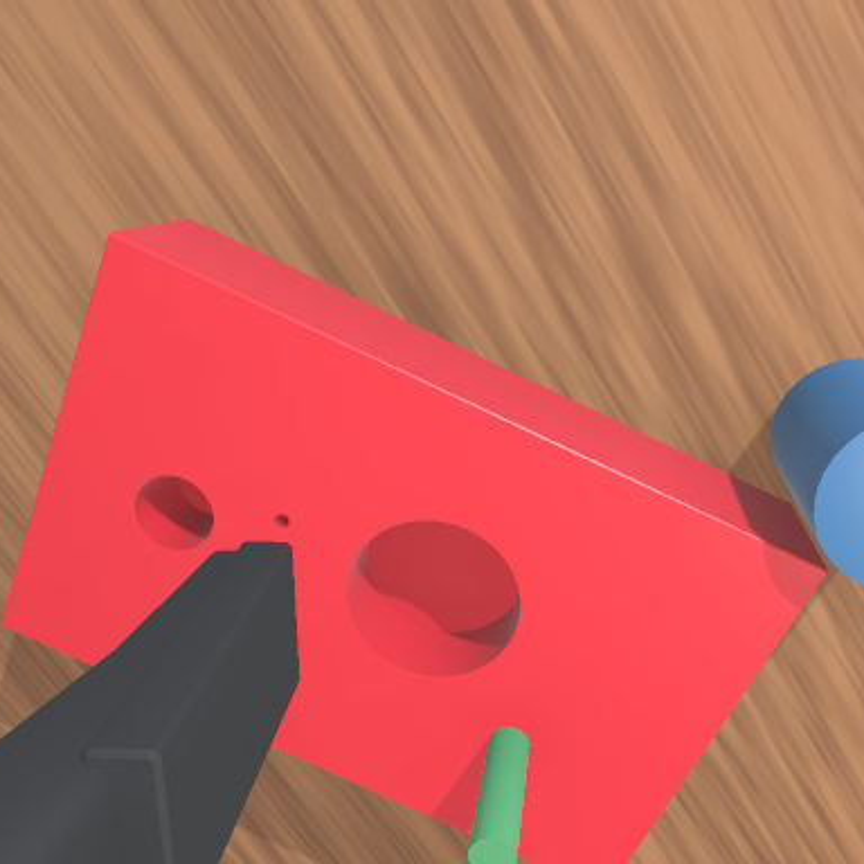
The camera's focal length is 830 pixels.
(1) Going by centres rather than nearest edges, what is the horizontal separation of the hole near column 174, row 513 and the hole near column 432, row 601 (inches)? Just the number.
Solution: 3.1
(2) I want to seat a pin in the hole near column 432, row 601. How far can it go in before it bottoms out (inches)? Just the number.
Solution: 1.0
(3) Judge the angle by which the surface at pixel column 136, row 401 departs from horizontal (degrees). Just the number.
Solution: 0
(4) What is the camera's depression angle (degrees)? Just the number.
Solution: 68
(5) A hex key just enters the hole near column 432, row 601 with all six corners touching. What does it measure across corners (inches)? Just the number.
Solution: 2.0
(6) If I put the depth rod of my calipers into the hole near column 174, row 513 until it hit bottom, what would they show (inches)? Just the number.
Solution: 1.0
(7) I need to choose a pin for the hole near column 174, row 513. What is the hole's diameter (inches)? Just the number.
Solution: 0.9
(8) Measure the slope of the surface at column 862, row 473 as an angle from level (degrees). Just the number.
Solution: 0
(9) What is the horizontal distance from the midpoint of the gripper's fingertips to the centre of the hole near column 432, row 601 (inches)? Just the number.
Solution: 3.5
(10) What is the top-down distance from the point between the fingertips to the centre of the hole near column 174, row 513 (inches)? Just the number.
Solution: 5.5
